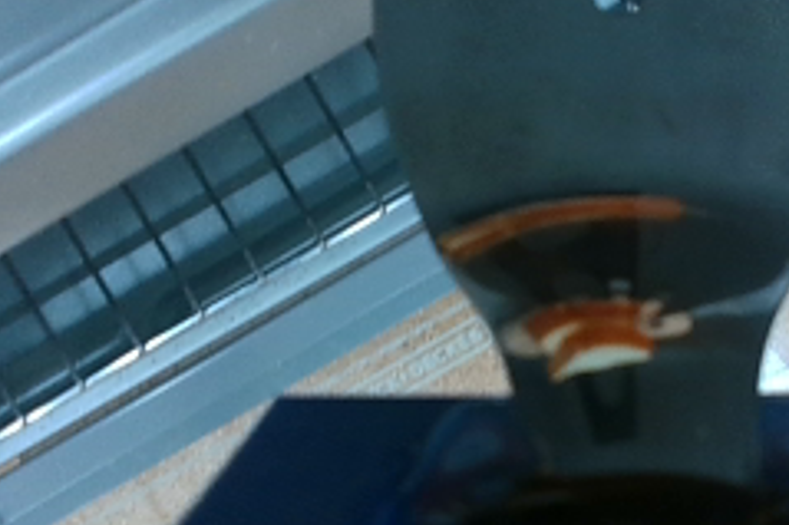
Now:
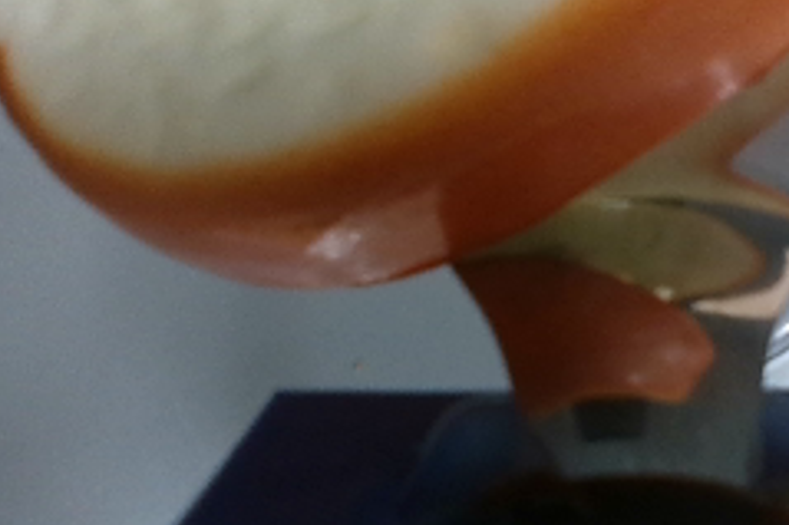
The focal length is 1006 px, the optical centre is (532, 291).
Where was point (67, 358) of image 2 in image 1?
out of view
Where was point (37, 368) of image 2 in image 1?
out of view
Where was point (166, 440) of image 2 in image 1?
out of view
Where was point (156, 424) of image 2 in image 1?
out of view
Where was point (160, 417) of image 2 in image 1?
out of view
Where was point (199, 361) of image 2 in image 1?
out of view
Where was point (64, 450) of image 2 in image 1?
out of view
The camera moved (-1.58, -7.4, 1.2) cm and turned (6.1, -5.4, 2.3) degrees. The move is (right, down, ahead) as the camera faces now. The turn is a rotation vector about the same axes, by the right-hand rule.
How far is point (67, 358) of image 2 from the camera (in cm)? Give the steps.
In image 1: out of view, so can't triangulate
Depth by eye: about 15.0 cm
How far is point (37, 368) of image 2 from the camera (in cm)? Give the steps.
In image 1: out of view, so can't triangulate
Depth by eye: about 15.0 cm
